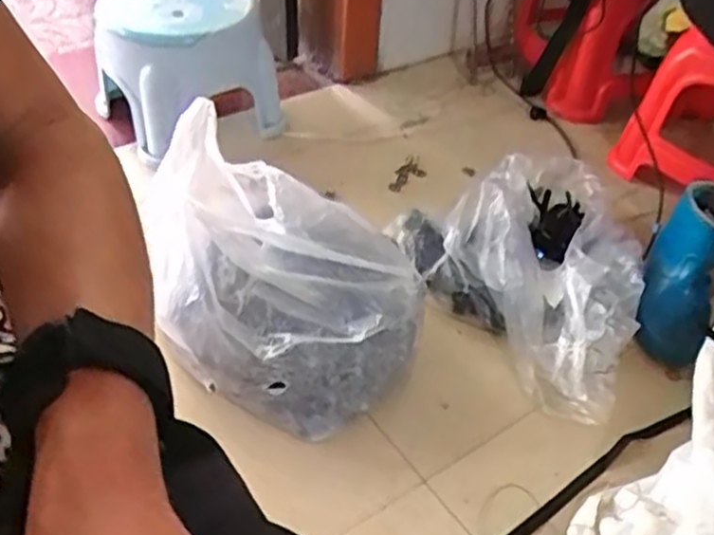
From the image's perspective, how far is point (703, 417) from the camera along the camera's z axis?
676 millimetres

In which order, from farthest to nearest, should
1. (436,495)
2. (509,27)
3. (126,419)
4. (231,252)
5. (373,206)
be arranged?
(509,27)
(373,206)
(231,252)
(436,495)
(126,419)

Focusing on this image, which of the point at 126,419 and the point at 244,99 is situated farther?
the point at 244,99

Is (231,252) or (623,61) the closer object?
(231,252)

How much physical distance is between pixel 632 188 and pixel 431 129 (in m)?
0.38

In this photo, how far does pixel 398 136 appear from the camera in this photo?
4.180ft

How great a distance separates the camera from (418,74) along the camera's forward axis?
1.49m

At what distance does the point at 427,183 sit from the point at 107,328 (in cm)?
101.2

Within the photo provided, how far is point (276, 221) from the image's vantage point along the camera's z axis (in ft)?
2.71

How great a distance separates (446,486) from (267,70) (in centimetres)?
76.3

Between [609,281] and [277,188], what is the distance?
17.08 inches

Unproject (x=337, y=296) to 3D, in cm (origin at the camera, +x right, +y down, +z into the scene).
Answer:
(-2.2, 3.3, 83.1)

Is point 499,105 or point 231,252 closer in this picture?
point 231,252

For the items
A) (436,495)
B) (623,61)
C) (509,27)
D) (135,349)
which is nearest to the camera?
(135,349)

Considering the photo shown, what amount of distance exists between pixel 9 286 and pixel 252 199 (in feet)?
2.16

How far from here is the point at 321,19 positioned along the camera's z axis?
138.4cm

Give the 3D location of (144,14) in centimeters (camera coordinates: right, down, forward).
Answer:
(-32.2, -38.4, 117.1)

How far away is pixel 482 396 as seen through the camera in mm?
899

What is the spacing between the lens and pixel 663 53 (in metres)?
1.22

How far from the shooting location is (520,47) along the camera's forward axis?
1475 millimetres

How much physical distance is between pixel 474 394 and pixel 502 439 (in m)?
0.08

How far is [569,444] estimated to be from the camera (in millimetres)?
823

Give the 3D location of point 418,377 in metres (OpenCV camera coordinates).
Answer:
(0.079, 0.139, 0.929)
